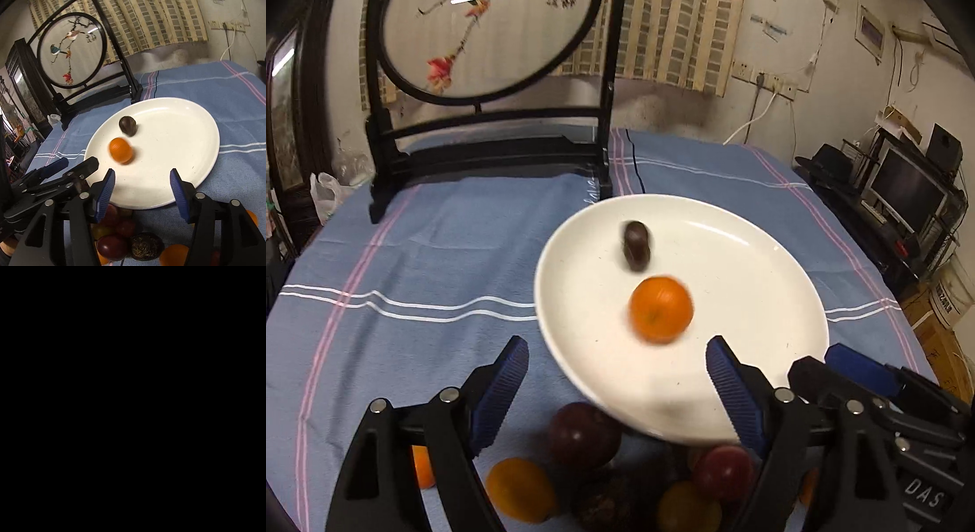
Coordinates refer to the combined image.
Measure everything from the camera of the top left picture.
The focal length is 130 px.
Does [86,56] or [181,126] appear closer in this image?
[181,126]

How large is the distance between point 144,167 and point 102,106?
13.78 inches

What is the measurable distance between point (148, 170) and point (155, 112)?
0.15m

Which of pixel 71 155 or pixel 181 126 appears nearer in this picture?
pixel 181 126

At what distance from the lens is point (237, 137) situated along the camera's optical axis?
171 mm

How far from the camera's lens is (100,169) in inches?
9.26

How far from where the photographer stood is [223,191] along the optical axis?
12.6 cm

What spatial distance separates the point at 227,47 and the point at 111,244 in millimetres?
1237

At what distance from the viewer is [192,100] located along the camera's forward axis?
0.988 feet

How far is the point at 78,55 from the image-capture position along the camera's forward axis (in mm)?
347

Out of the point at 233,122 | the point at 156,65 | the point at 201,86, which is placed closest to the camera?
the point at 233,122

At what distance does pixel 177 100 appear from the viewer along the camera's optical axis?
267mm

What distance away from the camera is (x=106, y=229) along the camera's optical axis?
5.02 inches

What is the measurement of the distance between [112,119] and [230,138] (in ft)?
0.88

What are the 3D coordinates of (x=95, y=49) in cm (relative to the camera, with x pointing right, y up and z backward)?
(-12.7, 27.2, -33.3)

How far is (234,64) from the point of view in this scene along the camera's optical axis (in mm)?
352

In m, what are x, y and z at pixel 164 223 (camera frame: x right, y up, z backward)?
(0.039, -0.120, -0.131)

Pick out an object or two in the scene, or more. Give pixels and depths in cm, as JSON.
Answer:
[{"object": "black stand", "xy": [70, 51], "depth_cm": 33.2}, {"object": "white plate", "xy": [183, 133], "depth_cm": 22.6}, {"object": "dark brown fruit", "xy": [127, 126], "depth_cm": 26.3}]
